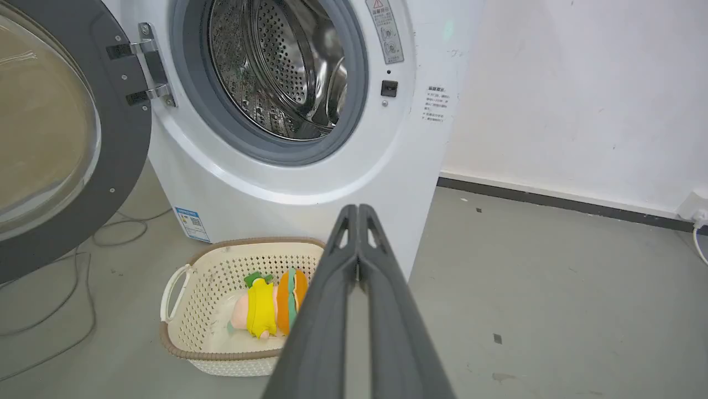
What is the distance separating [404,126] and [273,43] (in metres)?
0.571

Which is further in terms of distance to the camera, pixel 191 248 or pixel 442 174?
pixel 442 174

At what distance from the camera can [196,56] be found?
47.0cm

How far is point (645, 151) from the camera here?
30.43 inches

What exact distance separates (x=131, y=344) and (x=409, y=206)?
63.6 centimetres

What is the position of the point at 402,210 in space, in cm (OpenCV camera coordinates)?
(9.1, 2.4, 49.4)

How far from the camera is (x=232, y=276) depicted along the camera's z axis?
61.8cm

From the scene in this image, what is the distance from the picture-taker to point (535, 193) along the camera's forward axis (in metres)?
0.938

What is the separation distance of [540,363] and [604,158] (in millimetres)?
667

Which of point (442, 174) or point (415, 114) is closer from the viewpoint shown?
point (415, 114)

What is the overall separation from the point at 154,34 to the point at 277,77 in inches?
15.97

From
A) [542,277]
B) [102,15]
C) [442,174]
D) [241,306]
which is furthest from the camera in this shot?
[442,174]

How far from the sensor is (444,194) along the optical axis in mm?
1002

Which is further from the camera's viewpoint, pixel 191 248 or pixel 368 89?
pixel 191 248

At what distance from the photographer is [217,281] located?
0.600m

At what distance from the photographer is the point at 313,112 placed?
2.812ft

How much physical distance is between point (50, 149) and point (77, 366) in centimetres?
44.5

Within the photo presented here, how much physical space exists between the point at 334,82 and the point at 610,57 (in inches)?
28.85

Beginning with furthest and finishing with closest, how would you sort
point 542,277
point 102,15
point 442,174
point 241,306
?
point 442,174, point 542,277, point 241,306, point 102,15

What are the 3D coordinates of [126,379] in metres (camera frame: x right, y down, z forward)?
(-0.433, 0.349, 0.495)

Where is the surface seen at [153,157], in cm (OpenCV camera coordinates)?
(-43.6, -8.8, 58.6)

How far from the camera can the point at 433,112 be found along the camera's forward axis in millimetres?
377

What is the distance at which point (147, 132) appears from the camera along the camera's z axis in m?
0.476
